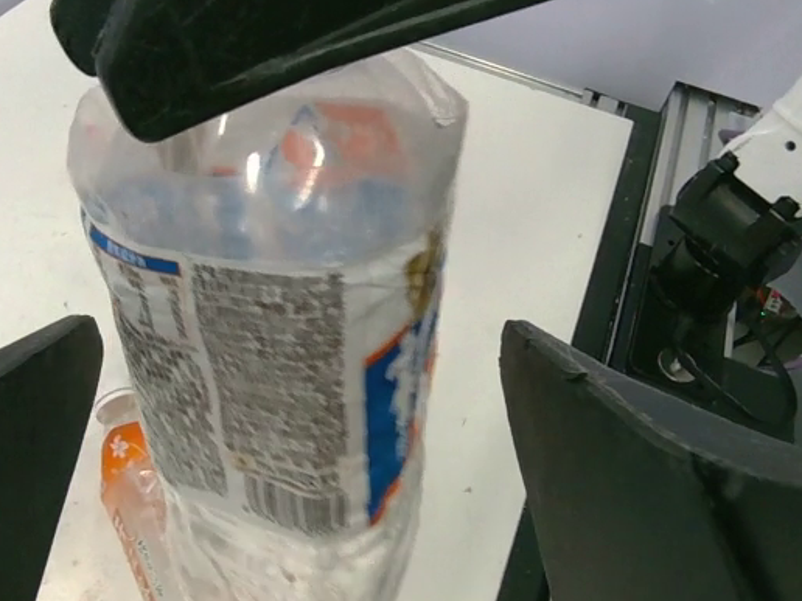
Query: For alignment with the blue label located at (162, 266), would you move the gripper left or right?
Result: Left
